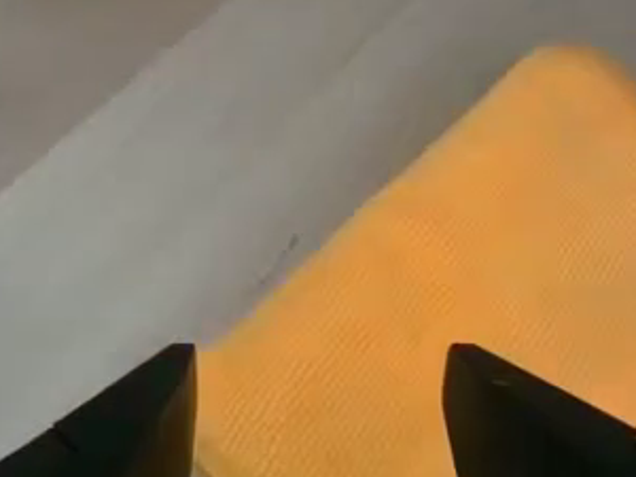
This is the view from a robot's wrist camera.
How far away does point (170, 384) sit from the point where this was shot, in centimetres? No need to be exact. approximately 9 centimetres
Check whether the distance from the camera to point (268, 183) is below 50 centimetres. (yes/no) yes
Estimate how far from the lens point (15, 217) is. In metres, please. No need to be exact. approximately 0.19 metres
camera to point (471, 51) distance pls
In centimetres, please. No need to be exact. approximately 26 centimetres
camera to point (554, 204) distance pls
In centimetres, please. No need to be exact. approximately 22 centimetres
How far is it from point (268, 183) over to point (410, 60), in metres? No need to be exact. approximately 0.08 metres
